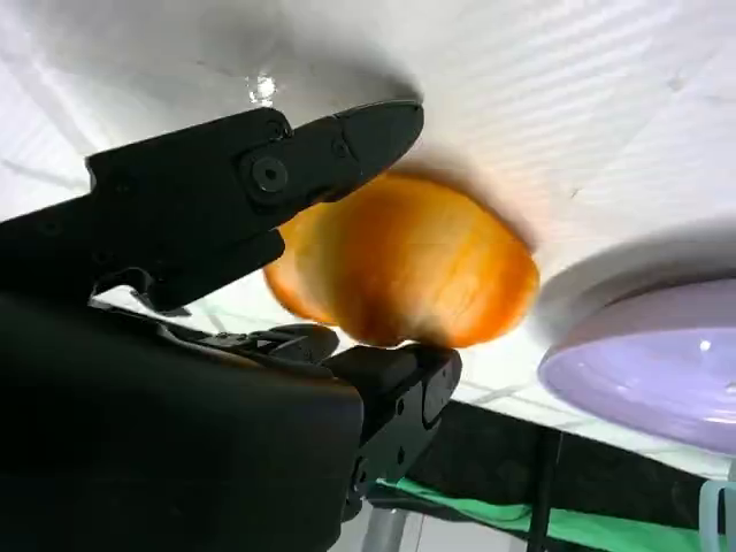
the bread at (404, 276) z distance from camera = 133 mm.
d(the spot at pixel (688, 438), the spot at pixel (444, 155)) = 238 mm.
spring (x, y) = Not in frame.
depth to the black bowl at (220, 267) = Can't see any black bowl.
